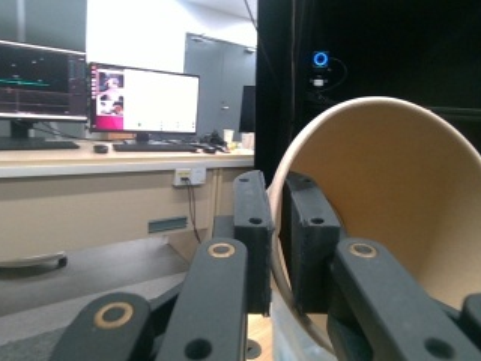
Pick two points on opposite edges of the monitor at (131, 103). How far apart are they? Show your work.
True span ≈ 60.3 cm
Endpoints: (90, 99), (198, 110)
Apparent span = √((198 − 90)² + (110 − 99)²) = 109 px
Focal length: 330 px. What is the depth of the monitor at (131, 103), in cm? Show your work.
Distance = focal length × true span / apparent span = 330 × 60.3 / 109 = 182.6 cm
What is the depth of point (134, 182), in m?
1.524
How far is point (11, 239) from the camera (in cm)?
128.7
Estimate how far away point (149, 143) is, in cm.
187.2
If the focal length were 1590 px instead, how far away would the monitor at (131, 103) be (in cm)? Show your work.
Distance = focal length × true span / apparent span = 1590 × 60.3 / 109 = 879.6 cm
